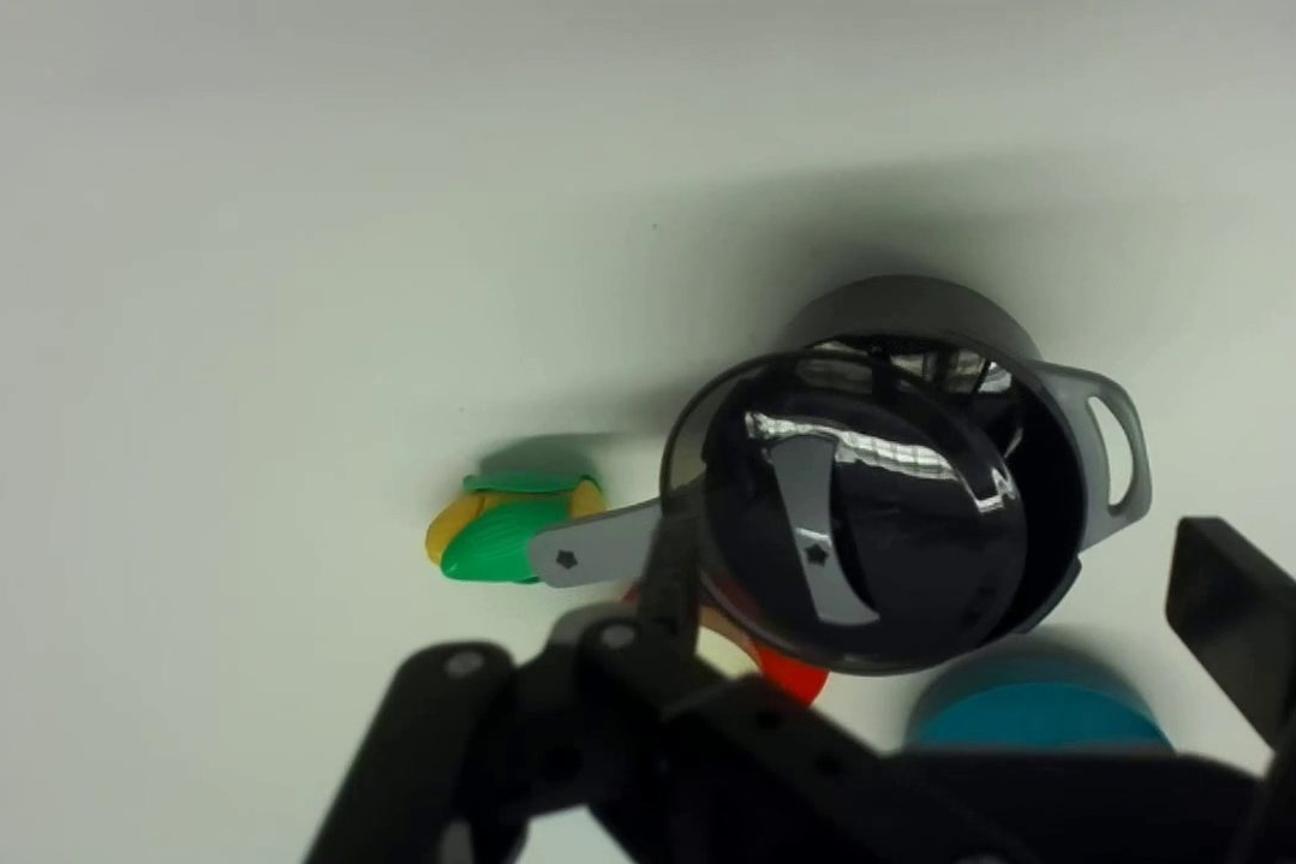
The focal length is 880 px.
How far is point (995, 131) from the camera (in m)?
0.303
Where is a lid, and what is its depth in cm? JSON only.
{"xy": [938, 526], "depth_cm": 25.3}
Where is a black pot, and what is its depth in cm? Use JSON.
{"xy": [906, 311], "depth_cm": 26.5}
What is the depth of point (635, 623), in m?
0.120
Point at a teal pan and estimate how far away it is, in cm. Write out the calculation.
Pixel: (1038, 716)
Endpoints: (921, 699), (1145, 703)
Size in pixels = √((1145 - 921)² + (703 - 699)²) = 224 px
True size ≈ 9.2 cm
Distance = focal length · true size / size in pixels = 880 · 9.2 / 224 = 36.1 cm
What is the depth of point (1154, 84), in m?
0.292
